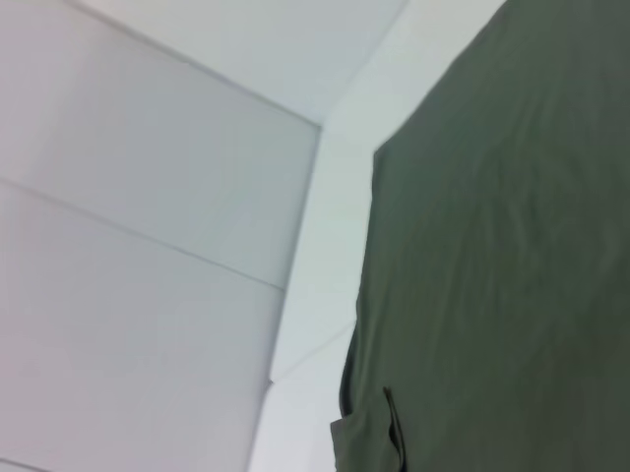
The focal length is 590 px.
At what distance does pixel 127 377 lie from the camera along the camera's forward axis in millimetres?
913

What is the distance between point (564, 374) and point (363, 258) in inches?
16.14

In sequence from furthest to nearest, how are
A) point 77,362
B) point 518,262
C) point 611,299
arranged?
point 77,362
point 518,262
point 611,299

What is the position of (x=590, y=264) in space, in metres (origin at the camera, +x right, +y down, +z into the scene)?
(0.167, 0.016, 0.373)

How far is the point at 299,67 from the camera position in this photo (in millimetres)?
1190

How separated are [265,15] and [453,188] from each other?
67.0cm

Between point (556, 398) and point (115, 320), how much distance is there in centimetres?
74.9

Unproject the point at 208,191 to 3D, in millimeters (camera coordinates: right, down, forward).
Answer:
(-213, -88, 1126)

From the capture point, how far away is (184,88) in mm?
1193

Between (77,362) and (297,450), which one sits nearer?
(297,450)

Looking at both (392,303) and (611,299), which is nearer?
(611,299)

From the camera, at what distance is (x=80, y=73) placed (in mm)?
1101

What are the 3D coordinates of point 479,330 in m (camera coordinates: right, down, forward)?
(0.122, 0.072, 0.458)

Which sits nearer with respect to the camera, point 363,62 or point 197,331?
point 197,331

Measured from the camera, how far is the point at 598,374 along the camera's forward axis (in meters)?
0.333

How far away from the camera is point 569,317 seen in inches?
14.66

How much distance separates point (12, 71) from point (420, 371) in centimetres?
90.4

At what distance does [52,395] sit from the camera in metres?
0.857

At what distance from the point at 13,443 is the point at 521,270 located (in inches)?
28.28

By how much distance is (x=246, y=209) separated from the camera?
1.148 meters

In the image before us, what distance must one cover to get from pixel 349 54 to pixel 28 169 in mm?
607

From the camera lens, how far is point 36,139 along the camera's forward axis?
3.324 ft

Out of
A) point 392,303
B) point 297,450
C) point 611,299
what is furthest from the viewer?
point 297,450
